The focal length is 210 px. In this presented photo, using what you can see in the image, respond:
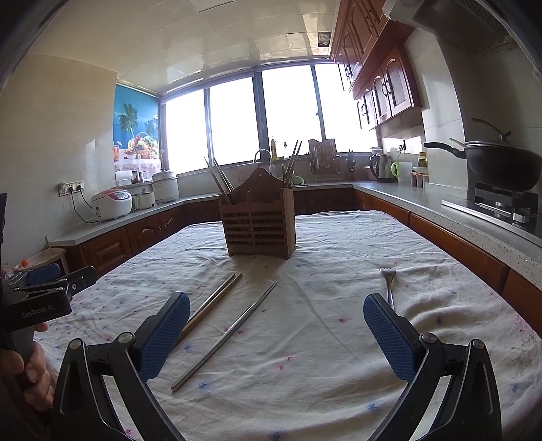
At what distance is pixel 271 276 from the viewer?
345 millimetres

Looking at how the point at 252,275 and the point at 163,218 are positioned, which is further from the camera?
the point at 163,218

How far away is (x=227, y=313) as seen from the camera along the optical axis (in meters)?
0.254

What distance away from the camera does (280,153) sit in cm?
206.2

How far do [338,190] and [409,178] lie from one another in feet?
1.810

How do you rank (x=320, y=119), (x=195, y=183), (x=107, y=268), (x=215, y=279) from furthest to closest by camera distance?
(x=195, y=183) → (x=320, y=119) → (x=107, y=268) → (x=215, y=279)

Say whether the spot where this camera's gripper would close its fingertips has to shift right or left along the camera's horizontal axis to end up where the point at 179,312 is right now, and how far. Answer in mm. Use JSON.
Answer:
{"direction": "left", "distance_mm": 49}

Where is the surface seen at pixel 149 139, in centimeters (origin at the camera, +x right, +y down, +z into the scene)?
(-154.8, -115.1, 204.7)

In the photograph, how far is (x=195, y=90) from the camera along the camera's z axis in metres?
2.052

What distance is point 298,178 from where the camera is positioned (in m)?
1.843

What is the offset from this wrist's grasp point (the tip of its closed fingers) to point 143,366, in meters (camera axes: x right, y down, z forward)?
(-0.051, 0.014, -0.075)

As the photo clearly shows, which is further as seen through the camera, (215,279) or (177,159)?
(177,159)

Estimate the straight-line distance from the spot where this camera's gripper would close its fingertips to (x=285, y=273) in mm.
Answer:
223

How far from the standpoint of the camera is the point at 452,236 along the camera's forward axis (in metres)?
0.356

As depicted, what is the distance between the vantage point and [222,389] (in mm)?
139

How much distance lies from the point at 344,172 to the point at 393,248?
1604mm

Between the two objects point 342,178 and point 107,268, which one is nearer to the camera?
point 107,268

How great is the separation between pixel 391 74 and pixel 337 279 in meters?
1.375

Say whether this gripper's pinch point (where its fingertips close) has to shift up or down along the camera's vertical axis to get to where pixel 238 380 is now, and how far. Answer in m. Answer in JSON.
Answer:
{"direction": "down", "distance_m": 0.094}

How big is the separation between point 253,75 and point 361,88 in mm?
1287

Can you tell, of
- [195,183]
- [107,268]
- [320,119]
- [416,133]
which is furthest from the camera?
[195,183]

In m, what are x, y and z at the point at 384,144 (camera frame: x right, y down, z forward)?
(1.197, -0.975, 1.926)

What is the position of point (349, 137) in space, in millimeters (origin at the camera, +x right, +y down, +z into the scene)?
(815, -1052, 2033)

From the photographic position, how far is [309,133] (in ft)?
6.887

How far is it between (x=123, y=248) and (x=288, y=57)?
2.474 meters

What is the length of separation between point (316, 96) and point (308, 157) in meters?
0.835

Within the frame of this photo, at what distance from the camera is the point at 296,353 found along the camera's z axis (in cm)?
17.8
